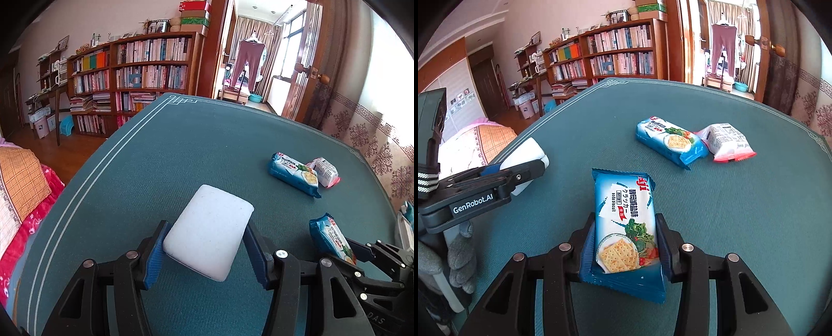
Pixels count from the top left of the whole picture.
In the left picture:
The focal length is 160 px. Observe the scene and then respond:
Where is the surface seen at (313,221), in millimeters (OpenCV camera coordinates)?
(106, 40, 132)

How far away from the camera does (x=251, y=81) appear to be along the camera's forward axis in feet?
7.28

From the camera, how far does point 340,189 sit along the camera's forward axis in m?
0.23

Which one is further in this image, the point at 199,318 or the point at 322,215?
the point at 322,215

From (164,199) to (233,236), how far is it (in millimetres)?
99

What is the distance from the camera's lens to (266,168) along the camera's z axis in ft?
0.78

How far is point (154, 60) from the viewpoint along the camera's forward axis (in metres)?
1.00

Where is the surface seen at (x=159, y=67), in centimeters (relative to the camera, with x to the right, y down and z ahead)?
(-40.9, -96.5, 104.3)

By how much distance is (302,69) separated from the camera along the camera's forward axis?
0.51m

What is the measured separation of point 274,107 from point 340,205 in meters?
3.81

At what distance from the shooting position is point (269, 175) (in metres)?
0.23

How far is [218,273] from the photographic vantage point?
0.08 m

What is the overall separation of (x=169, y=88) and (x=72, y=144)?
138.3 cm

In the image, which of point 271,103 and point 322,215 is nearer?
point 322,215

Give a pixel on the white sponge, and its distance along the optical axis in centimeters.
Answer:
(209, 232), 9.8 centimeters

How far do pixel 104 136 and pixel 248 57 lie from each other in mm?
2383

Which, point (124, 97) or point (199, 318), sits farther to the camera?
point (124, 97)

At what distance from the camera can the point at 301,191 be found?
0.700 feet
